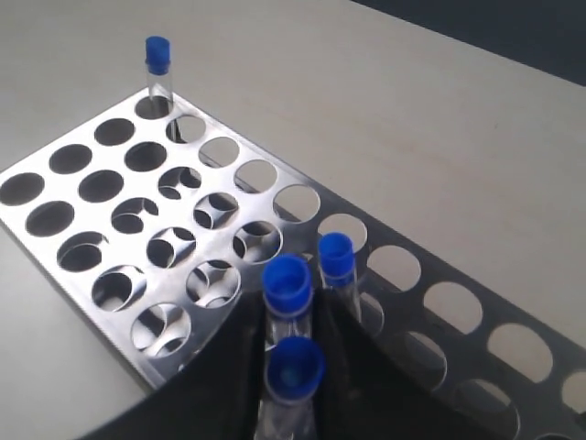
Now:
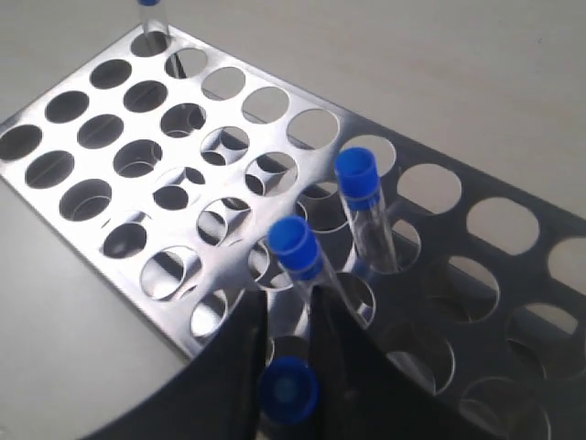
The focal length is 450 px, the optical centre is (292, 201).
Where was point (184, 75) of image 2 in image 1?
[183, 140]
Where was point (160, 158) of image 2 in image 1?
[156, 217]
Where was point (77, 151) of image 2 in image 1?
[77, 203]
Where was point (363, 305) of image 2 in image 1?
hidden
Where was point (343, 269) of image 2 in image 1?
hidden
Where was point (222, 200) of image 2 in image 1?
[209, 262]
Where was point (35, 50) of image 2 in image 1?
[29, 87]
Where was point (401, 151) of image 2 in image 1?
[372, 232]
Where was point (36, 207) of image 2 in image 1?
[34, 254]
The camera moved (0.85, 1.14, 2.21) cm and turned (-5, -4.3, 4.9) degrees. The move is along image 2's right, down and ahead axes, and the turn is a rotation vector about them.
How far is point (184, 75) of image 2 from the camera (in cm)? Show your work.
Match in image 1: (183, 140)
Lens distortion: small
With the camera's turn undone = (183, 140) rotated by (5, 4.3, -4.9) degrees = (210, 109)
Parallax in y = 109 − 75 = 34 px
Pixels from centre = 109 − 201 = -92 px
Depth = (focal length × move down − pixels from centre × move ahead) ÷ parallax = (450 × 1.14 − (-92) × 2.21) ÷ 34 = (513 − (-203.32)) ÷ 34 = 716.32 ÷ 34 = 21.1 cm
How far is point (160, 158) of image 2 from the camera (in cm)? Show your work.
Match in image 1: (156, 217)
Lens distortion: small
With the camera's turn undone = (156, 217) rotated by (5, 4.3, -4.9) degrees = (192, 188)
Parallax in x = 192 − 160 = 32 px
Pixels from centre = 192 − 292 = -100 px
Depth = (focal length × move right − pixels from centre × move ahead) ÷ parallax = (450 × 0.85 − (-100) × 2.21) ÷ 32 = (382.5 − (-221)) ÷ 32 = 603.5 ÷ 32 = 18.9 cm
